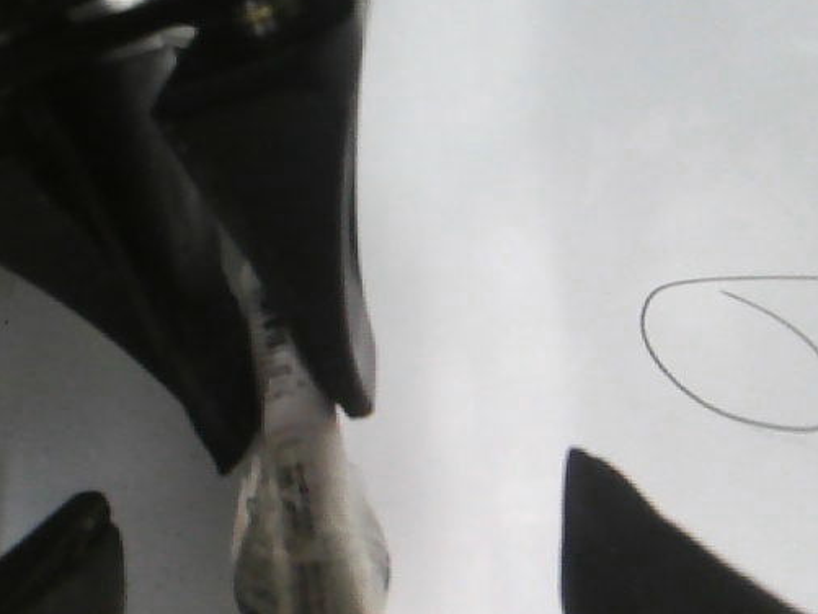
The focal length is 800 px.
Could you estimate how far the marker seen at (x=297, y=526) is from the camera?
1) 132 millimeters
2) 277 millimeters
1)
Tell me the sideways distance I'd have to cover to line up with the marker seen at (x=297, y=526). In mm, please. Roughly is fine.
left: 9 millimeters
